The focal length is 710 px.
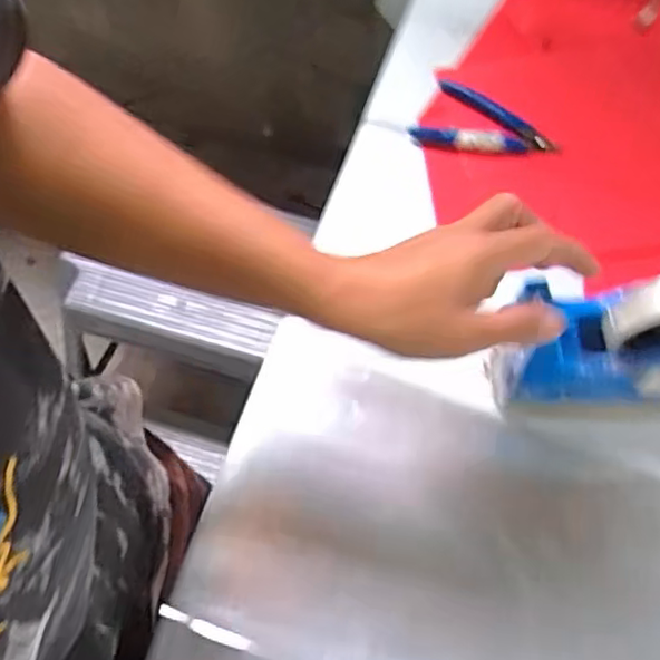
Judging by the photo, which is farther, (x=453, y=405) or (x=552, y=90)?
(x=552, y=90)

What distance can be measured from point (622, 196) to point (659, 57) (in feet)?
0.53

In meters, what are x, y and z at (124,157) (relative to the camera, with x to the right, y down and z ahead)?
(-0.094, -0.080, 0.328)

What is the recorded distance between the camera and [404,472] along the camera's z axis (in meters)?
0.45

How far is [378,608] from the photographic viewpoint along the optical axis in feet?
1.38

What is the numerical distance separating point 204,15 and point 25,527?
1037mm

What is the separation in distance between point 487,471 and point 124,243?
25.8cm

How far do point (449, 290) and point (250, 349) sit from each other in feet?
2.15

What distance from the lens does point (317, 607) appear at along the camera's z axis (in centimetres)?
41.9

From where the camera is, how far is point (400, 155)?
579 mm

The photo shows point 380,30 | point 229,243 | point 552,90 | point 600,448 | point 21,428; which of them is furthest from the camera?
point 380,30

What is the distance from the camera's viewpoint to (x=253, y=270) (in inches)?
13.46

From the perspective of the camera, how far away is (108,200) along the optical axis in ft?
1.09

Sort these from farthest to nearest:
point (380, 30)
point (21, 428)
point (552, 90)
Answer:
1. point (380, 30)
2. point (552, 90)
3. point (21, 428)

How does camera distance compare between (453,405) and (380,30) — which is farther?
(380,30)

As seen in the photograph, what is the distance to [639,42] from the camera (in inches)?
23.71

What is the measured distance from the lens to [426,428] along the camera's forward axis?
1.518 feet

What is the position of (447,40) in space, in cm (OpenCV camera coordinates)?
(10.8, -26.5, 61.9)

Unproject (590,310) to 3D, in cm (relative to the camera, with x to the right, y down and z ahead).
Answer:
(16.3, -1.3, 43.4)

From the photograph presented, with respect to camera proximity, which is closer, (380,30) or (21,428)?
(21,428)

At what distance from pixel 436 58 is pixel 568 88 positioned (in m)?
0.12

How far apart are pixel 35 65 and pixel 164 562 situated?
13.09 inches

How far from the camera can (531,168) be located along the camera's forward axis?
0.56 metres
